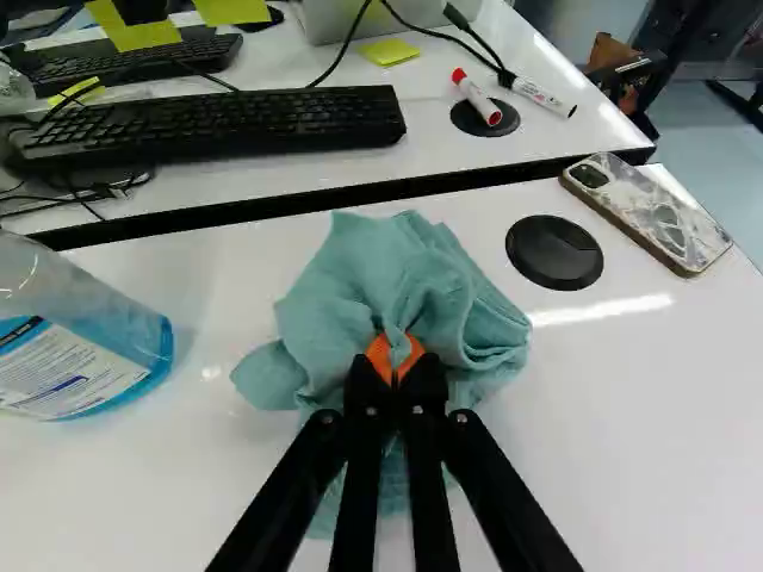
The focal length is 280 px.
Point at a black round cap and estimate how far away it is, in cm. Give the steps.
Location: (554, 253)
Endpoints: (508, 230), (600, 275)
Span in the image = sqrt((600 - 508)^2 + (275 - 230)^2) = 102 px
Actual span: about 9.1 cm
Depth = focal length * actual span / span in the image = 280 * 9.1 / 102 = 25.0 cm
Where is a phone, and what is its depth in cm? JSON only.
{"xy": [651, 212], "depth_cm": 28.2}
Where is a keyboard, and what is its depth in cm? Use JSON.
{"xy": [215, 125], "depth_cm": 31.5}
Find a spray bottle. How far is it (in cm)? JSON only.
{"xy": [72, 340], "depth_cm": 14.7}
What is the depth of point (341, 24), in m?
0.451
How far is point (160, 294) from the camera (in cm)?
25.2
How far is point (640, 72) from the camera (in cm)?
59.0
